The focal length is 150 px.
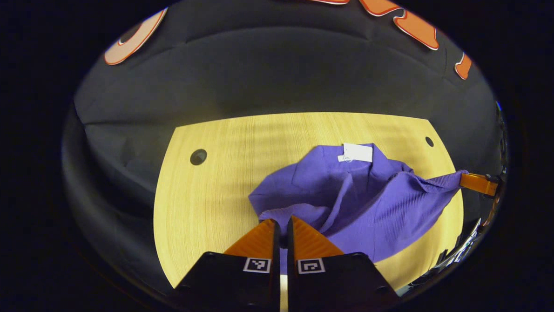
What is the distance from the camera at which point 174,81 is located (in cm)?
24.6

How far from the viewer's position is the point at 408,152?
14.04 inches

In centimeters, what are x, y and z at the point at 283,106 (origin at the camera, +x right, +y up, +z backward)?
(1.8, 16.1, -40.4)

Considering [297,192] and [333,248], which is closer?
[333,248]

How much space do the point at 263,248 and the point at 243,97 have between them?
370mm

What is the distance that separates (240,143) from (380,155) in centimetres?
39.6

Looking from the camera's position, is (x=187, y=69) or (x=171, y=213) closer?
(x=187, y=69)

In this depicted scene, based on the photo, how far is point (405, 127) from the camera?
411 millimetres

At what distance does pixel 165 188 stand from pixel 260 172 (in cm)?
30.9

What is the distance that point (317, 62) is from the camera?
0.252 m

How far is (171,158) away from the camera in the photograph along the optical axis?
1.362 ft

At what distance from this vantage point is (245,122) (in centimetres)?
45.4

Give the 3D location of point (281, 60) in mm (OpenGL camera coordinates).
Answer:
(6, 221, -245)

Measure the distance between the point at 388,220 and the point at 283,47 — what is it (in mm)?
458

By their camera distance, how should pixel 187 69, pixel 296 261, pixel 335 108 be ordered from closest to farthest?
pixel 296 261 → pixel 187 69 → pixel 335 108

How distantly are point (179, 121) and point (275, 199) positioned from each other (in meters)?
0.425

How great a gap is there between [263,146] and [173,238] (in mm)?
395

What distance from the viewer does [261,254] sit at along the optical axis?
77 millimetres

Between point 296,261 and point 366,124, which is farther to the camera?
point 366,124

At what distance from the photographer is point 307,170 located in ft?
1.090

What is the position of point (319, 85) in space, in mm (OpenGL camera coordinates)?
(103, 198, -321)

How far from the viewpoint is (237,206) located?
32.5 cm

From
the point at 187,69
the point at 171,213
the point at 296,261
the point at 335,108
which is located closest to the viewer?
the point at 296,261
